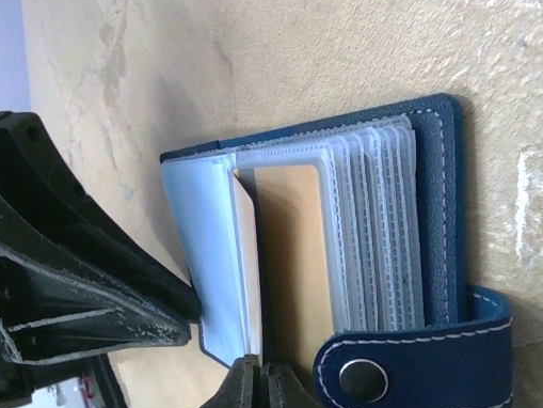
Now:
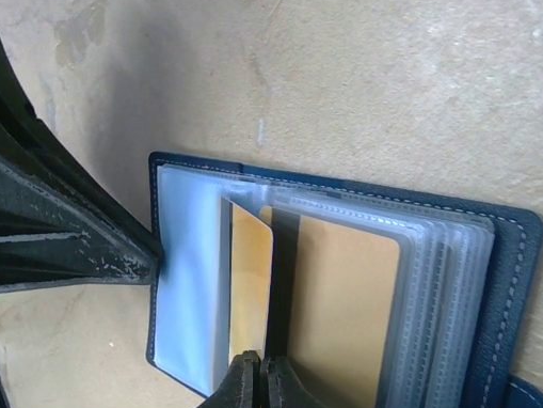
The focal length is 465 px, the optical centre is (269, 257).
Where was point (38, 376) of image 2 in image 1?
[144, 388]
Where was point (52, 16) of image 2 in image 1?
[97, 67]
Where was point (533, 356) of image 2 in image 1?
[488, 257]
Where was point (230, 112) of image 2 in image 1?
[211, 97]
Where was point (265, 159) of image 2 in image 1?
[240, 131]
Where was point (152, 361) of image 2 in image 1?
[205, 351]
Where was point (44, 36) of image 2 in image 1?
[95, 86]
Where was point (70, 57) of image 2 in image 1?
[112, 96]
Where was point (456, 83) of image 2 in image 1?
out of view
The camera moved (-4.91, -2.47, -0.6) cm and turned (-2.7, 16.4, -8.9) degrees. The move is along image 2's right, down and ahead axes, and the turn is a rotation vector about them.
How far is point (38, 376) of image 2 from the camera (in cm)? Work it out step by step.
Match in image 1: (144, 388)
Lens distortion: small
Corrected for the turn = (144, 388) rotated by (2.7, -16.4, 8.9) degrees = (-33, 346)
Disparity in x = -33 - 38 = -71 px
Pixels from centre = -33 - 269 = -302 px
Depth = (focal length · move right - pixels from centre · move ahead) / disparity = (465 · (-4.91) - (-302) · (-0.6)) / (-71) = (-2283.15 - 181.2) / (-71) = -2464.35 / (-71) = 34.7 cm
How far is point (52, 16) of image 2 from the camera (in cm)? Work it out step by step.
Match in image 1: (97, 67)
Lens distortion: small
Corrected for the turn = (97, 67) rotated by (2.7, -16.4, 8.9) degrees = (-41, -33)
Disparity in x = -41 - 52 = -93 px
Pixels from centre = -41 - 269 = -310 px
Depth = (focal length · move right - pixels from centre · move ahead) / disparity = (465 · (-4.91) - (-310) · (-0.6)) / (-93) = (-2283.15 - 186) / (-93) = -2469.15 / (-93) = 26.6 cm
